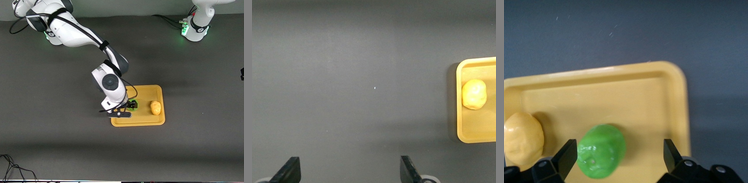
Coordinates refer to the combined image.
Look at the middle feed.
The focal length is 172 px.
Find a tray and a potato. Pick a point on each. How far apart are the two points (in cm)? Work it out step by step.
Tray: pixel (483, 128), depth ≈ 55.3 cm
Potato: pixel (474, 94), depth ≈ 49.6 cm
Offset in the image plane ≈ 12.6 cm
Depth offset = 55.3 - 49.6 = 5.7 cm
Straight-line distance = √(offset in the image plane² + depth offset²) = √(12.6² + 5.7²) = 13.8 cm
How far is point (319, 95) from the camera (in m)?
0.565
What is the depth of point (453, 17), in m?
0.521
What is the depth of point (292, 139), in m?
0.586
